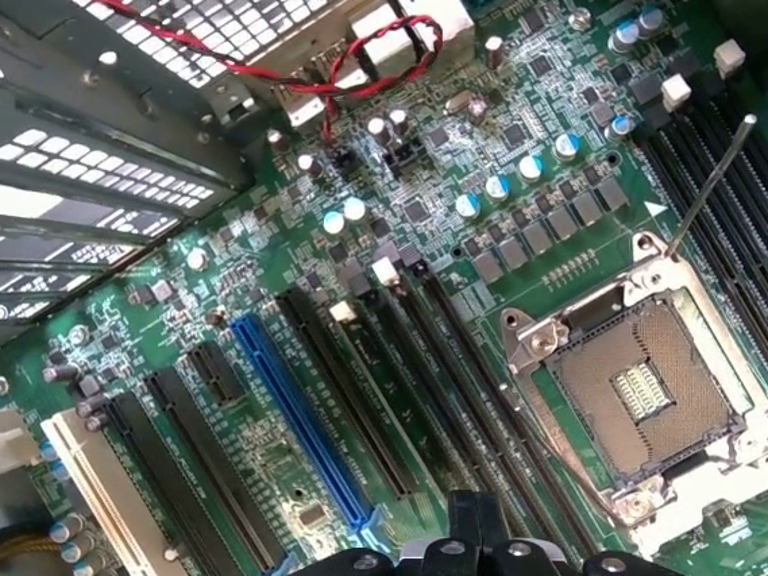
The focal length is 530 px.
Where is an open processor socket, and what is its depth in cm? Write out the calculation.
Pixel: (647, 395)
Opposite edges: (555, 450), (736, 343)
Span in pixels = sqrt((736 - 555)^2 + (450 - 343)^2) = 210 px
Actual span: about 7.8 cm
Depth = focal length * actual span / span in pixels = 530 * 7.8 / 210 = 19.7 cm
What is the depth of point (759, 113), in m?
0.191
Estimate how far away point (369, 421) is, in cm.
19.7
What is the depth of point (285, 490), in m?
0.211
